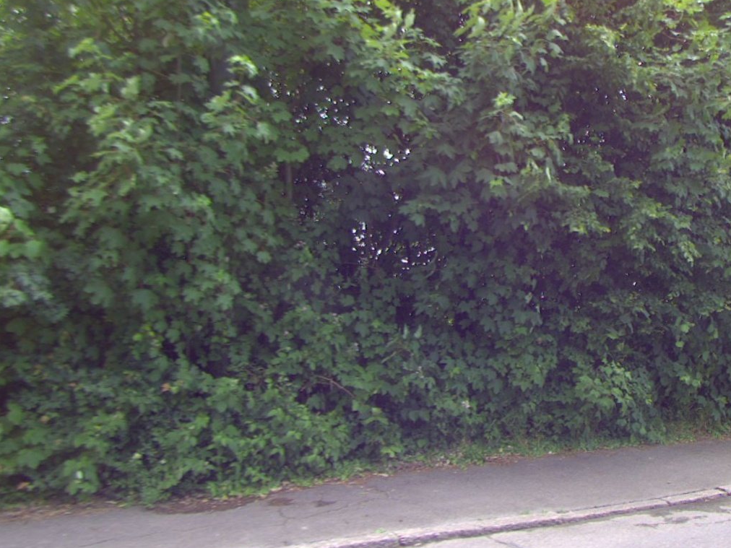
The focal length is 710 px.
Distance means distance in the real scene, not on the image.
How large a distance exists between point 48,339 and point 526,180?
13.4ft

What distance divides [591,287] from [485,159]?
3660 millimetres

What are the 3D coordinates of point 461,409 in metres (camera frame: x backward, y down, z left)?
(-7.33, 1.36, -1.01)

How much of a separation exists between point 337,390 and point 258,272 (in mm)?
1640

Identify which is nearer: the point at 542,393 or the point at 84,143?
the point at 84,143

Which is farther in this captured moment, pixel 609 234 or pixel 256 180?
pixel 609 234

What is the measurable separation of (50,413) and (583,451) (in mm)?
5104

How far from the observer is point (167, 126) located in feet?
19.8

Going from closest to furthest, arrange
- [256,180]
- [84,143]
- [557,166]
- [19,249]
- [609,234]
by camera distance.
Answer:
1. [19,249]
2. [84,143]
3. [256,180]
4. [557,166]
5. [609,234]

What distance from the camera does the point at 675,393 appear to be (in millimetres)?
8818

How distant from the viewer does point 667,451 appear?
7.40 m

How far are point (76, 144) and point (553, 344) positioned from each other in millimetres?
5243

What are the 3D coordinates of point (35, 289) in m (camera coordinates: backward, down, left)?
(-4.83, 0.11, 2.08)

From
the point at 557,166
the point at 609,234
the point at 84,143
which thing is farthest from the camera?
the point at 609,234

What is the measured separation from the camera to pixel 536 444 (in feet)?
24.9

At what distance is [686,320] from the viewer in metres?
7.81

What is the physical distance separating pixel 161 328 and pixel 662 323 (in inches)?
237

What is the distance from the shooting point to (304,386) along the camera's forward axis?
6.87 metres

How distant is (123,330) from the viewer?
5.93 metres

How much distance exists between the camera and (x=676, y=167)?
769cm

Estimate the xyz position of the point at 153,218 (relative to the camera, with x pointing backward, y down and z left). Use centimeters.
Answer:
(-550, -38, 153)

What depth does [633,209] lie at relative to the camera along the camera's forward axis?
22.4 feet

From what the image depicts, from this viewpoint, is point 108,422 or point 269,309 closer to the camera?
point 108,422
